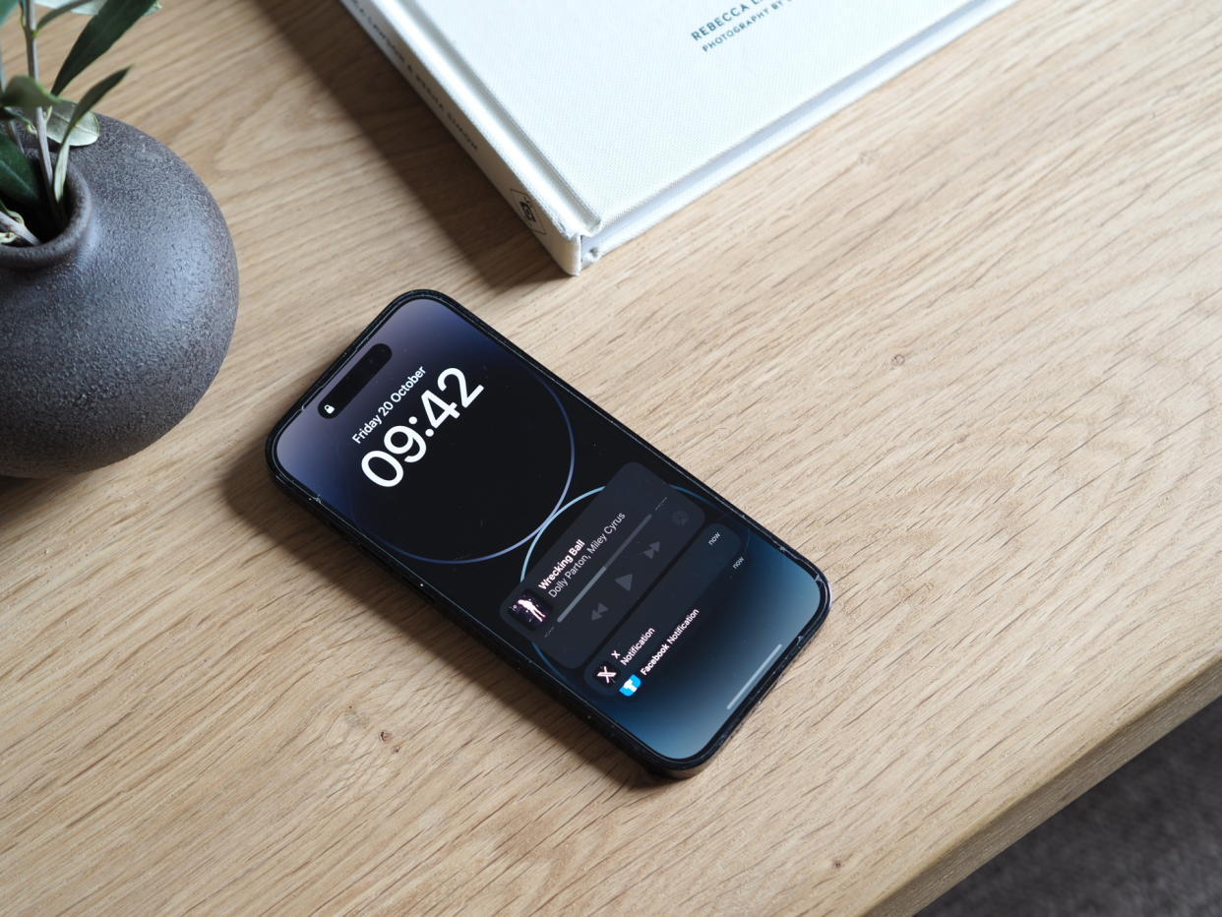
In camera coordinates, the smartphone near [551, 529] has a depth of 46.2 centimeters.
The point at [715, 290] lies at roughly 48.8 centimeters from the camera.
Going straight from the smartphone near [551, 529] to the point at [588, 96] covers 12.2 centimeters.
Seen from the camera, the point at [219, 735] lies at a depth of 45.2 centimeters.
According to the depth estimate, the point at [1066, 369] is 48.0 centimeters from the camera.
